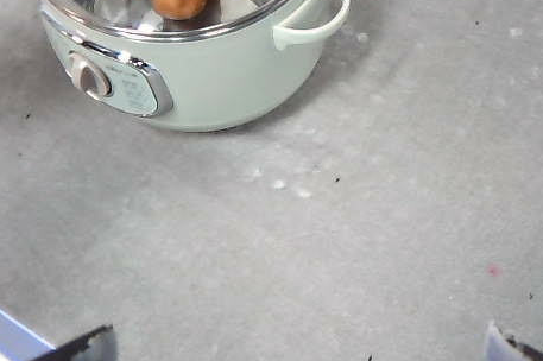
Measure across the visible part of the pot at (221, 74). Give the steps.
Physical size: about 22.5 cm
Edge pixels: (50, 43), (324, 43)
Size in the image = 324 - 50 = 274 px
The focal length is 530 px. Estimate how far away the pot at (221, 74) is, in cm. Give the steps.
Distance from the camera = focal length * physical size / size in the image = 530 * 22.5 / 274 = 43.5 cm
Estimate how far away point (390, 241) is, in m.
0.475
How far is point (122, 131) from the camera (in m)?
0.511
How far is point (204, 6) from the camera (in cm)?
49.9
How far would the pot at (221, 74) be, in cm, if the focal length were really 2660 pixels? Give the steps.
Distance from the camera = focal length * physical size / size in the image = 2660 * 22.5 / 274 = 218.4 cm
